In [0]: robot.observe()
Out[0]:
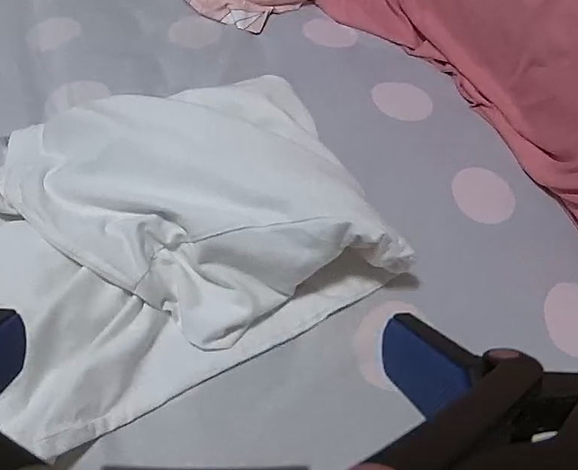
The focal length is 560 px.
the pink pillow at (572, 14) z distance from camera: 451 millimetres
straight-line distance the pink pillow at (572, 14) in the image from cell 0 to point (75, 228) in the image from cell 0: 460 millimetres
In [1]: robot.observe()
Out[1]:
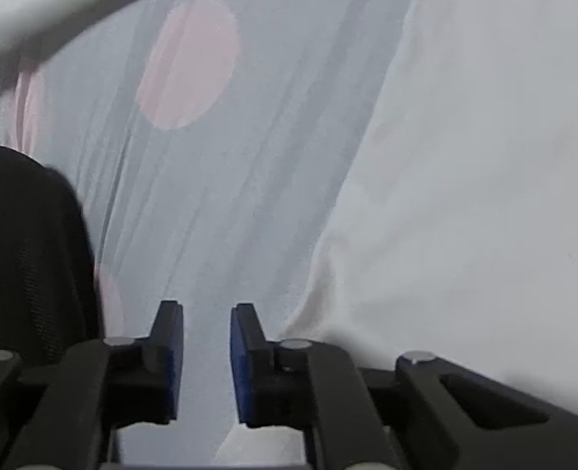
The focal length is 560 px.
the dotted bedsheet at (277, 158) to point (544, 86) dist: 105 millimetres
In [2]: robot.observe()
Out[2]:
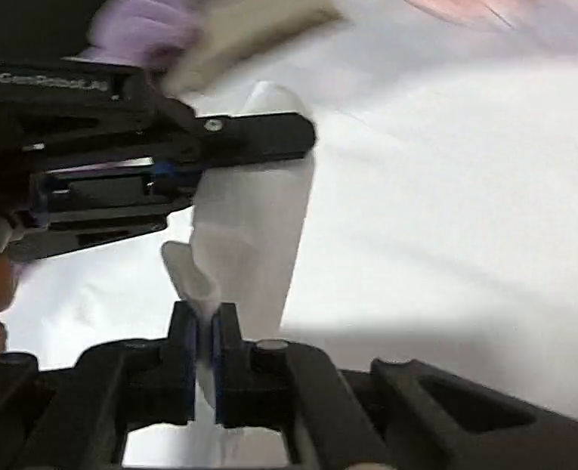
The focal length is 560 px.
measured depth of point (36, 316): 597 millimetres
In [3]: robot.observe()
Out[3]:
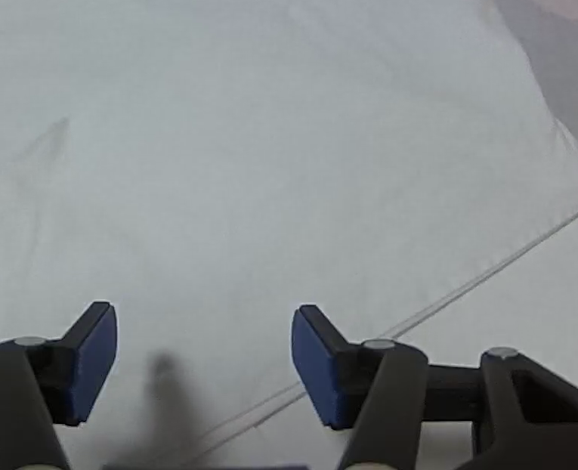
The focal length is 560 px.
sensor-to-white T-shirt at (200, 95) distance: 249 millimetres
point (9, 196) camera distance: 216 millimetres
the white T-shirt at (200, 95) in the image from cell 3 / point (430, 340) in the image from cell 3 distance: 146 millimetres
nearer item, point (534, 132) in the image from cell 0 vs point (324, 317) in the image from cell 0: point (324, 317) in the image from cell 0
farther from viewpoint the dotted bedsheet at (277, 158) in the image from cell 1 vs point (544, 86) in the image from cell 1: the dotted bedsheet at (277, 158) in the image from cell 1
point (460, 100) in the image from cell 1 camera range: 178 millimetres
